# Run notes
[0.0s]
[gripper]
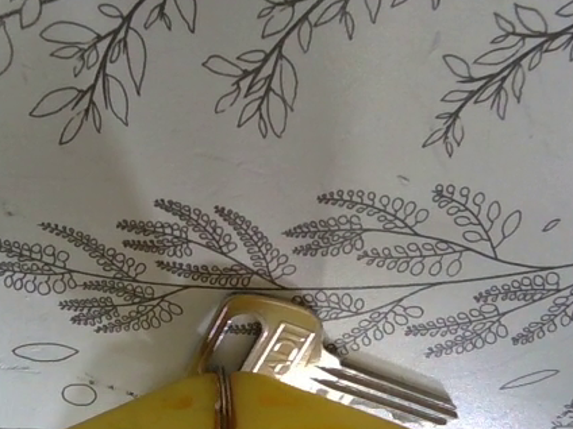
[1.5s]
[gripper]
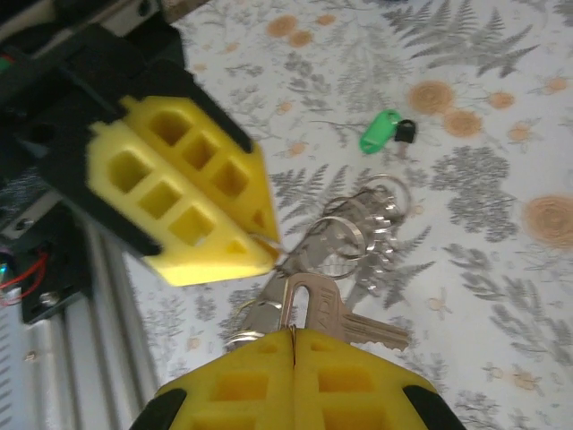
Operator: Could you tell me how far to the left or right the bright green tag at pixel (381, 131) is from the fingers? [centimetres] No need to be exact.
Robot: 8 cm to the right.
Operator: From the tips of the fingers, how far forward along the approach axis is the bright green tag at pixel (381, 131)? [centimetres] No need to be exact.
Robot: Roughly 24 cm.
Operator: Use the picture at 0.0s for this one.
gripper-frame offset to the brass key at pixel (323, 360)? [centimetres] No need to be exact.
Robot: 2 cm to the right; 0 cm up; 0 cm forward.
